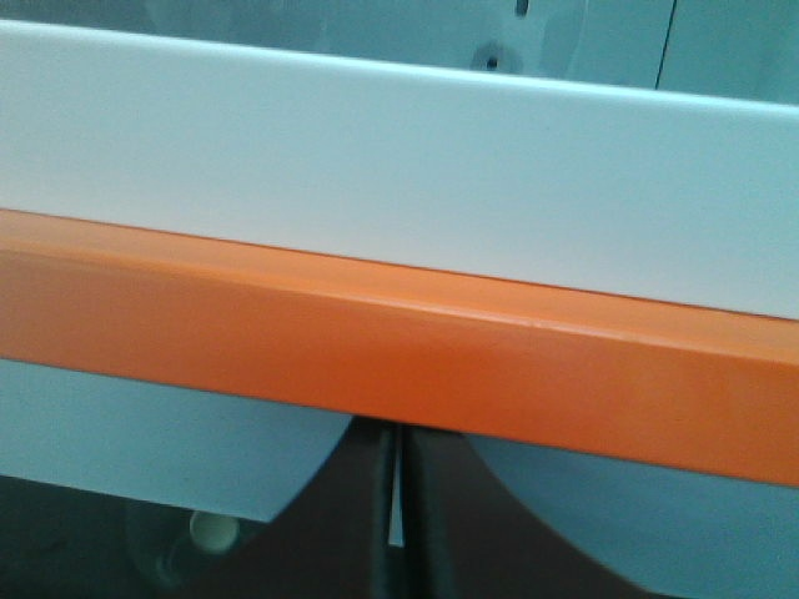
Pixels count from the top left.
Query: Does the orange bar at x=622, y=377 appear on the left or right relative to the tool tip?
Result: right
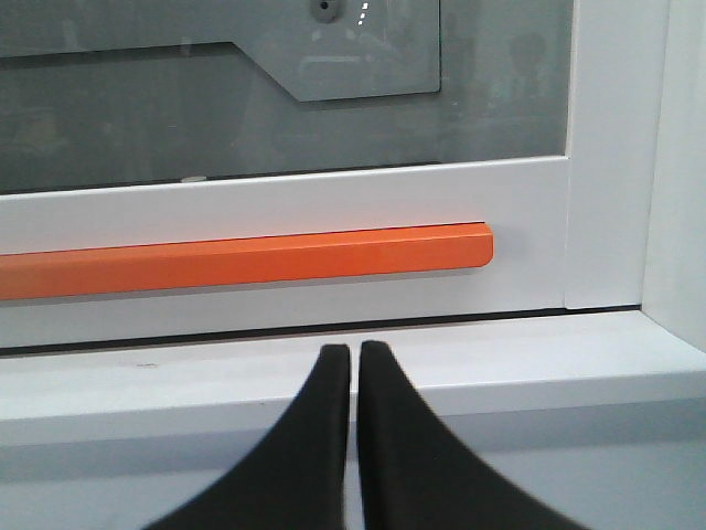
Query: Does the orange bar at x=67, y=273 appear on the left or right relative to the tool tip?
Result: left
